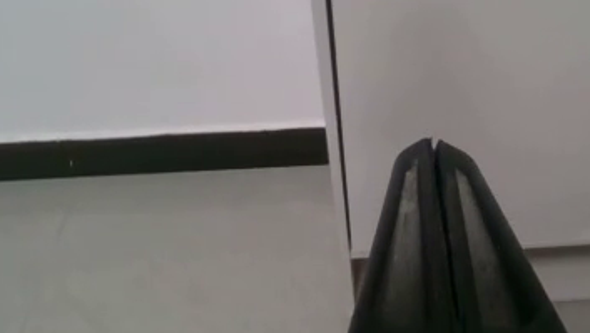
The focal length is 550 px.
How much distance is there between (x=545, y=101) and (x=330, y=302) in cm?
41.6

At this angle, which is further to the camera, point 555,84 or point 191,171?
point 191,171

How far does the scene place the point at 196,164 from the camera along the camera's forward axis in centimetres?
89.2

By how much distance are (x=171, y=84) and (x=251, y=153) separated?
0.156 metres

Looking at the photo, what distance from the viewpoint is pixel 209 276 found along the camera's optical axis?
0.777 metres

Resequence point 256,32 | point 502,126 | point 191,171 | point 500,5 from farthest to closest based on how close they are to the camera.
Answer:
point 191,171, point 256,32, point 502,126, point 500,5

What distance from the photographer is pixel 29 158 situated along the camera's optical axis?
35.28 inches

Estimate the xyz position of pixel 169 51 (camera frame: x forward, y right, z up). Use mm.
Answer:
(761, -161, 153)

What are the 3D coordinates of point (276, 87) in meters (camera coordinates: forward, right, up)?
(0.795, -0.022, 0.112)

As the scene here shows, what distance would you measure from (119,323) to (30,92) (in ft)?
1.130

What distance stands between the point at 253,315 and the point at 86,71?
40.1 cm

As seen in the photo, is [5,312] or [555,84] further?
[5,312]

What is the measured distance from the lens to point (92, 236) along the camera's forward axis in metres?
0.844

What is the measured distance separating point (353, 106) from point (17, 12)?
1.671ft

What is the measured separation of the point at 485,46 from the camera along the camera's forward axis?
389 millimetres

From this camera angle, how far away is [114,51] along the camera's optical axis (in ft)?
2.518

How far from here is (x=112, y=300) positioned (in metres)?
0.775

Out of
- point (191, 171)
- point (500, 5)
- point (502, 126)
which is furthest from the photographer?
point (191, 171)

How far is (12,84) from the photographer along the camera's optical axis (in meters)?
0.815

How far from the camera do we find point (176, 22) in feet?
2.397

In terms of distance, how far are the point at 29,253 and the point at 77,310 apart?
0.130m

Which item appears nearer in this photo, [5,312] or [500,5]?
[500,5]

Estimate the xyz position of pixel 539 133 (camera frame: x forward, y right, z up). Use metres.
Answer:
(0.449, 0.214, 0.030)
